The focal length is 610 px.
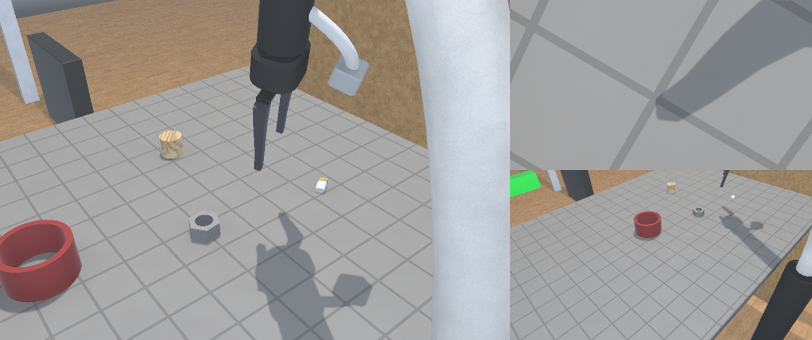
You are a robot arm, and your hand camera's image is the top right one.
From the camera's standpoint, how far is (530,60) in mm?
244

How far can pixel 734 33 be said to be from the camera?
0.23 meters

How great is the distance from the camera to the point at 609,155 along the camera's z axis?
25.1 cm

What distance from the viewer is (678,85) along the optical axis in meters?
0.24

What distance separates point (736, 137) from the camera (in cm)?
23.9

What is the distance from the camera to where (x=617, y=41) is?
0.775 ft

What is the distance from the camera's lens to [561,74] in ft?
0.80
